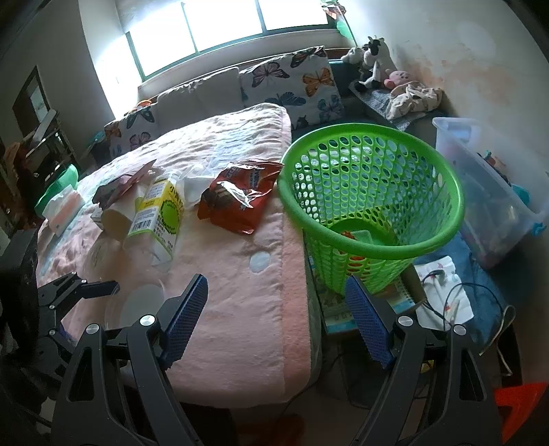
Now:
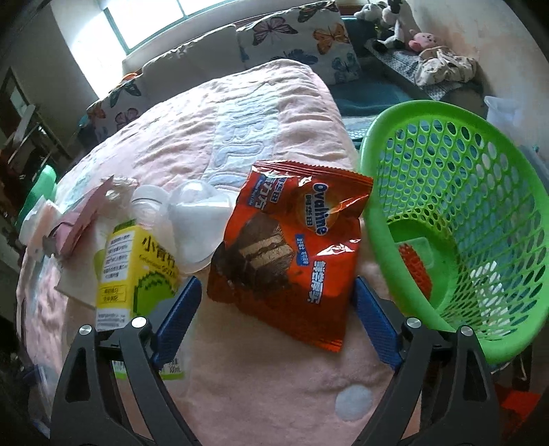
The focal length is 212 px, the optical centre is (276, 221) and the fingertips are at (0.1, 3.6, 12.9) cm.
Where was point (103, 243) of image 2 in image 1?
[141, 193]
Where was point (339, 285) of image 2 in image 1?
[255, 203]
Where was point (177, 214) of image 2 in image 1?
[187, 180]
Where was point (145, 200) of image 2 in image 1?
[171, 174]
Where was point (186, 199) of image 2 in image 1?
[194, 173]
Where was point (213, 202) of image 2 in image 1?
[206, 175]
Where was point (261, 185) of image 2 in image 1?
[231, 168]
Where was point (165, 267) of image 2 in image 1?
[177, 204]
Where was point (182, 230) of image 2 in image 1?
[189, 187]
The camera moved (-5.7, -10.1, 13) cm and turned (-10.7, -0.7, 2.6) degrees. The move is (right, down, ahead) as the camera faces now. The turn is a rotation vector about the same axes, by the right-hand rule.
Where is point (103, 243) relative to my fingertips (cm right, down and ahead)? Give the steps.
Match in image 1: (141, 193)
Lens distortion: too large to triangulate
Depth ≈ 13.6 cm
Right of the camera ≈ -14.9 cm
Down from the camera ≈ 2.0 cm
From the fingertips = (right, down, depth) - fingertips = (-14.9, 2.0, 13.6) - (0.1, 3.6, 12.9) = (-15.0, -1.6, 0.7) cm
Is that point where the fingertips would close? no
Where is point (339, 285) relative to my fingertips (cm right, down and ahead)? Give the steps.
Match in image 1: (255, 203)
Lens distortion: small
Without the rotation = (255, 203) rotated by (10.7, 0.7, -2.6) degrees = (255, 163)
Shift in y = 163 - 285 = -122 px
Pixels from centre = 163 - 221 = -58 px
Depth = (focal length · move down - pixels from centre · move ahead) / shift = (212 · (-10.1) - (-58) · 13) / (-122) = (-2141.2 - (-754)) / (-122) = -1387.2 / (-122) = 11.4 cm
Right of the camera ≈ 3.6 cm
Down from the camera ≈ 3.7 cm
From the fingertips = (right, down, depth) - fingertips = (3.6, 3.7, 11.4) - (0.1, 3.6, 12.9) = (3.5, 0.1, -1.5) cm
Is that point where the fingertips would close? maybe
